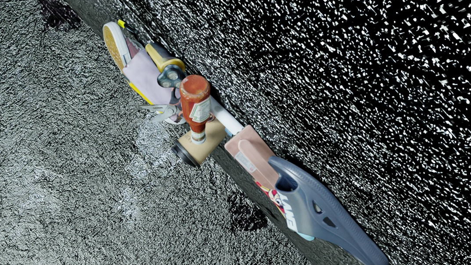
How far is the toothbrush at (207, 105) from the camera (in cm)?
84.3
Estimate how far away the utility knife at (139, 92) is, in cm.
111.5
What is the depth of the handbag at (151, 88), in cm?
105.7
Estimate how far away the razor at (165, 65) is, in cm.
85.4
